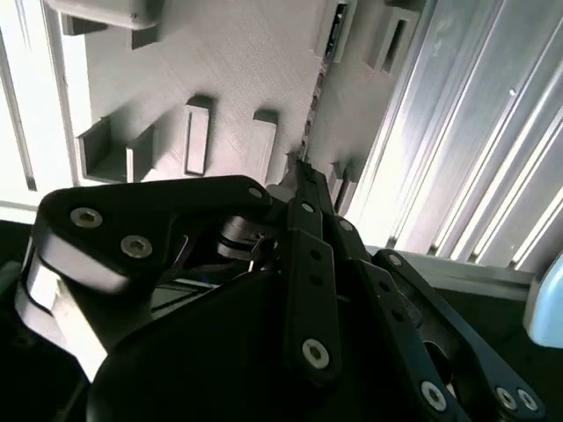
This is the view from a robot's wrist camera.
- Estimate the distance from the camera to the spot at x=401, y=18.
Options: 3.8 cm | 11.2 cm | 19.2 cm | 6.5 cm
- 19.2 cm
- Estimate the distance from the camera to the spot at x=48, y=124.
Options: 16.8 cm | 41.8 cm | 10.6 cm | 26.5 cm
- 26.5 cm
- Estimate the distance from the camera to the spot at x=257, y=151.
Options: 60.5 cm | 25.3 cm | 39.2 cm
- 25.3 cm
